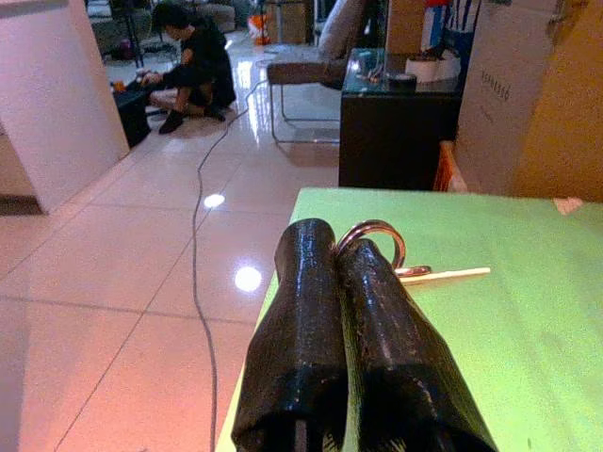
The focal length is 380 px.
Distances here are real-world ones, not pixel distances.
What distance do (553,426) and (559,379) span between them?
0.041 meters

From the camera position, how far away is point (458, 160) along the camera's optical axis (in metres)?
0.790

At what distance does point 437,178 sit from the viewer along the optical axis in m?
0.898

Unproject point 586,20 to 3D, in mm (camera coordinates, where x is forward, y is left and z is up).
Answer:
(416, -309, 219)

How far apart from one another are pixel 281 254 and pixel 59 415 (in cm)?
97.8

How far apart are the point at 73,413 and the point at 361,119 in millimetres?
906

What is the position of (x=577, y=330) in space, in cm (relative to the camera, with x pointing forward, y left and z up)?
(31.3, -22.6, -9.0)

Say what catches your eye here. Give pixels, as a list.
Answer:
- person (188, 56)
- copper key ring (382, 234)
- pale key (451, 275)

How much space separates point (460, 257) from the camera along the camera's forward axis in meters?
0.394

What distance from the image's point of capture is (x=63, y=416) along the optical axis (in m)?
0.816

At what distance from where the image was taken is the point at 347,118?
0.891 metres

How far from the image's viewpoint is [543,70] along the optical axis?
459 millimetres

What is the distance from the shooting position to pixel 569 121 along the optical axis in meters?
0.475

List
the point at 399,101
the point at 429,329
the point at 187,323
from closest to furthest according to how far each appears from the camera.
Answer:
the point at 429,329, the point at 399,101, the point at 187,323

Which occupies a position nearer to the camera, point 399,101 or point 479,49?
point 479,49

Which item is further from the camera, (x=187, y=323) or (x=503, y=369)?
(x=187, y=323)

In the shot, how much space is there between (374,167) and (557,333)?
2.204 feet

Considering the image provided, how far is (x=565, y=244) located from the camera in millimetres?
416
